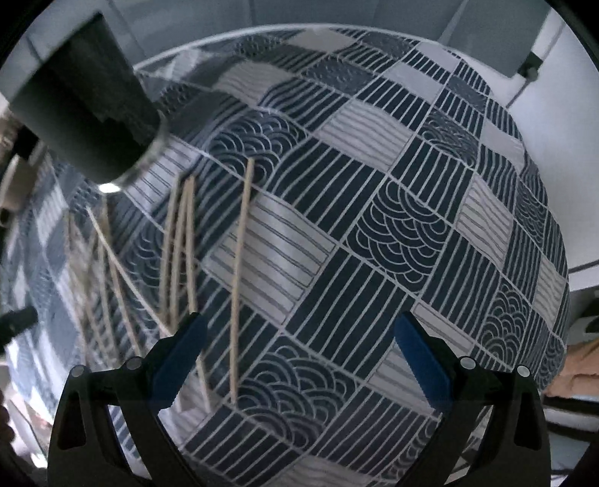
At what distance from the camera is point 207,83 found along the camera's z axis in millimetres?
222

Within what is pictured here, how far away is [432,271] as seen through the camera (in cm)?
16.4

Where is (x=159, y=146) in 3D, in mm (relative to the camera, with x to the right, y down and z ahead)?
(-144, -100, 193)

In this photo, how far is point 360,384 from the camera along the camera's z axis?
0.466 feet

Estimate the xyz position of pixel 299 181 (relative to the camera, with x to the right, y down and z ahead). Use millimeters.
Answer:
(0, -50, 182)

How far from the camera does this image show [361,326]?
0.154 metres

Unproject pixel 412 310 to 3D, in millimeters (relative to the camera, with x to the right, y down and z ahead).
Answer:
(86, 50, 156)

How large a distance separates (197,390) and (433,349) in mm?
163

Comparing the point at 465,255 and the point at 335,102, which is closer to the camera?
the point at 465,255

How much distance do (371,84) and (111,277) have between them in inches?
13.55

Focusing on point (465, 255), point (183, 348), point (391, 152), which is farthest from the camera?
point (391, 152)

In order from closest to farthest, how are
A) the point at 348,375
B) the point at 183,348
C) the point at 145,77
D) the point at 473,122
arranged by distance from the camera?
1. the point at 183,348
2. the point at 348,375
3. the point at 473,122
4. the point at 145,77

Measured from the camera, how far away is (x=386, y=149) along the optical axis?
0.192m

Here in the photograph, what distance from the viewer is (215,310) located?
156 millimetres

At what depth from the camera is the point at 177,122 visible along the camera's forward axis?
0.672ft

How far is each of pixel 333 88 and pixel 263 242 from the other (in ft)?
0.617

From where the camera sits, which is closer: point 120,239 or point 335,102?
point 120,239

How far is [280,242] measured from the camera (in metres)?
0.169

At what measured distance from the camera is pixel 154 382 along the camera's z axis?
5.5 cm

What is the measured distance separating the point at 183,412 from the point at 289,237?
169 millimetres

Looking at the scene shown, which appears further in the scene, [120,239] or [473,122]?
[473,122]

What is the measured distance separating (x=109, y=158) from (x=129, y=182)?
0.126 ft

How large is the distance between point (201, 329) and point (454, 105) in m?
0.364
